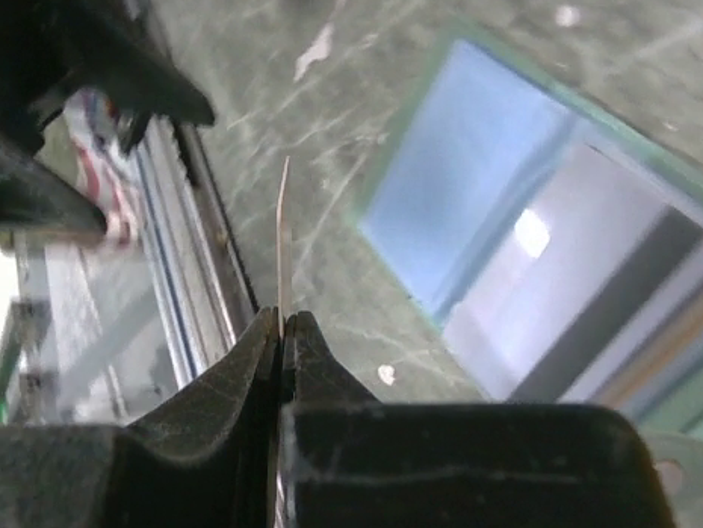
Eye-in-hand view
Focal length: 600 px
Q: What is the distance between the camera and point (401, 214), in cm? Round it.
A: Roughly 25 centimeters.
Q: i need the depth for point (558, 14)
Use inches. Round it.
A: Close to 8 inches.
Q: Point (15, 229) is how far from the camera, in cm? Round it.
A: Roughly 21 centimeters.
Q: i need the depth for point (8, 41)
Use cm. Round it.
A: 24 centimeters, roughly.
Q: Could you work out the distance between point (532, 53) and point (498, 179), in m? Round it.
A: Just about 0.05 meters.
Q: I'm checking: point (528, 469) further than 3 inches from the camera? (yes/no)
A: No
